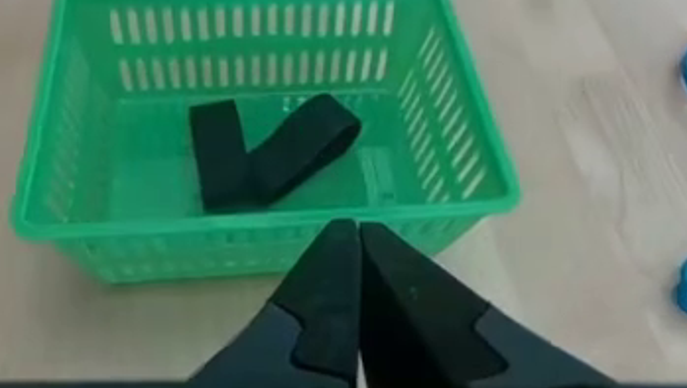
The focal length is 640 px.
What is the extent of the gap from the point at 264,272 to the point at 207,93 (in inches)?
3.51

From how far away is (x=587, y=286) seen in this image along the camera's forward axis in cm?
24.9

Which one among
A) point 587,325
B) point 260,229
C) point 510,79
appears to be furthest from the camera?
point 510,79

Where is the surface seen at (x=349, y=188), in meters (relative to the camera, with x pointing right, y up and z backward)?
(0.002, 0.003, -0.259)

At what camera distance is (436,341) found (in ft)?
0.223

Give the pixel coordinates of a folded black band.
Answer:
(268, 154)

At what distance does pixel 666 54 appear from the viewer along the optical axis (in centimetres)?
32.7

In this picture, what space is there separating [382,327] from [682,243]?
0.725ft

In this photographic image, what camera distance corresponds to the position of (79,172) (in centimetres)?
22.1

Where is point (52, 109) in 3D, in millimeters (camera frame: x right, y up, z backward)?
(-96, 28, -202)

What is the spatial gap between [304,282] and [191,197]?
0.584 feet

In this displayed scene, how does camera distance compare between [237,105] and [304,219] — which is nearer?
[304,219]

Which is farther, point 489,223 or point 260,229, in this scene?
point 489,223

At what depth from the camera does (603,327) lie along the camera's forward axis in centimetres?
24.0

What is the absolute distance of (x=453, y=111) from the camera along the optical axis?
23.3 cm

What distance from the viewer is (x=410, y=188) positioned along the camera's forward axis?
261 mm

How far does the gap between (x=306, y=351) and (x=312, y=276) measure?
1.9cm

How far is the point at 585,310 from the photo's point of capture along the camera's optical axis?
243mm
